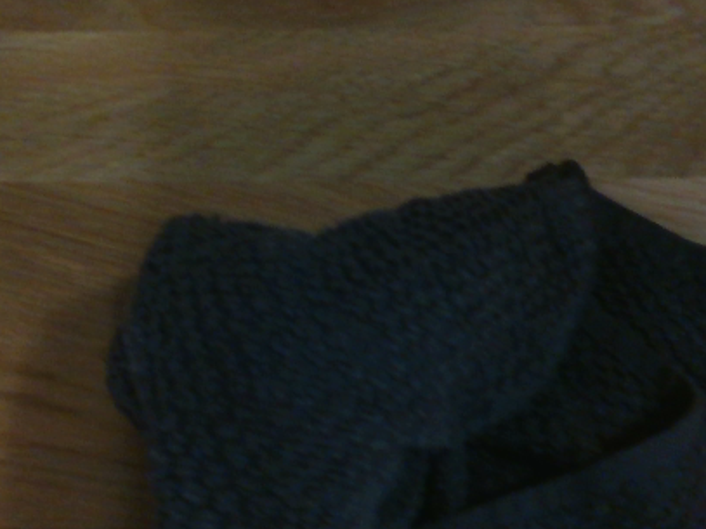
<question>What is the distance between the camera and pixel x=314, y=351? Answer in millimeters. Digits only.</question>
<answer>222</answer>
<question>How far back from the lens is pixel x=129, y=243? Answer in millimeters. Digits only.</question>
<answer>308</answer>
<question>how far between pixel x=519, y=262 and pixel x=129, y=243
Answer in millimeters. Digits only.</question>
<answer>124</answer>
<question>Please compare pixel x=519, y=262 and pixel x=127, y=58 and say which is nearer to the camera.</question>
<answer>pixel x=519, y=262</answer>
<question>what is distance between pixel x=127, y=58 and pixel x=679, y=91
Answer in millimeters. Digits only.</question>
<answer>167</answer>
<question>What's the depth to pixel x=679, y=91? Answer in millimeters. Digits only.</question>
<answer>315</answer>
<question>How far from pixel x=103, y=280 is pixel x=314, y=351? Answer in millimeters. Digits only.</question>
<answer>105</answer>
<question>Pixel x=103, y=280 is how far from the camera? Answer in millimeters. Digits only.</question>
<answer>304</answer>
